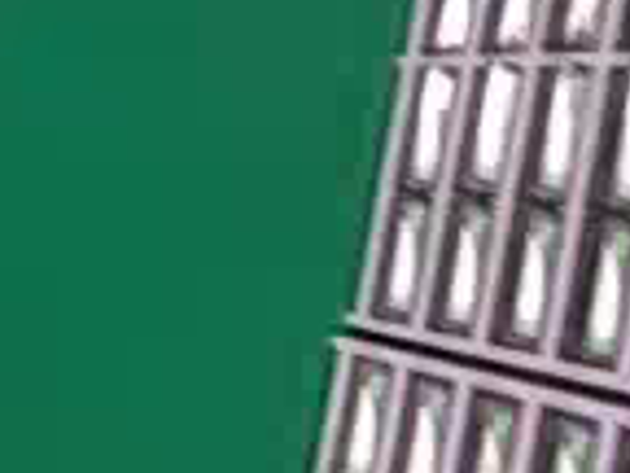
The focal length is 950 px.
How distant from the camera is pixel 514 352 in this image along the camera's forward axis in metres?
0.50

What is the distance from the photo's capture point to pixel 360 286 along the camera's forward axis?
1.895 feet

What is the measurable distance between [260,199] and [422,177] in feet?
0.32

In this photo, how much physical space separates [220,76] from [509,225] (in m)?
0.17

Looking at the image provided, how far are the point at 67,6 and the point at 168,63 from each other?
0.06m

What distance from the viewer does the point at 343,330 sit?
57.7cm

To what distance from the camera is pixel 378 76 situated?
577mm

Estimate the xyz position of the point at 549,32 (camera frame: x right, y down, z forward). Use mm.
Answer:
(127, -110, 516)

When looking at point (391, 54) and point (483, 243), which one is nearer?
point (483, 243)

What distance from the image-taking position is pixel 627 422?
44.5cm

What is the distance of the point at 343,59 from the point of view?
0.56 m

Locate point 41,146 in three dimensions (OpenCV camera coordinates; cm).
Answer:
(-12.7, -4.2, 43.7)

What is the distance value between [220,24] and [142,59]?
0.05m

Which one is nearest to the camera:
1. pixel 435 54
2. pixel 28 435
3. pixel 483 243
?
pixel 28 435

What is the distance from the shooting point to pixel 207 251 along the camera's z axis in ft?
1.66

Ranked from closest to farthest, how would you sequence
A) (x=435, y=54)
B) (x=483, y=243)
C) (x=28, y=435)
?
(x=28, y=435) → (x=483, y=243) → (x=435, y=54)

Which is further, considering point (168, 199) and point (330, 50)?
point (330, 50)

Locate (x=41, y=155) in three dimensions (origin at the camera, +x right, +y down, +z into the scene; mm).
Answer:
(-127, -38, 437)

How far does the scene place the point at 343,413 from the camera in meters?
0.56

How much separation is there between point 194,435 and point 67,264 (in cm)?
12.3

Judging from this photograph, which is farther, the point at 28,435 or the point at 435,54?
the point at 435,54

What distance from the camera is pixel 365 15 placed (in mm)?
565

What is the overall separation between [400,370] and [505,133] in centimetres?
14.4
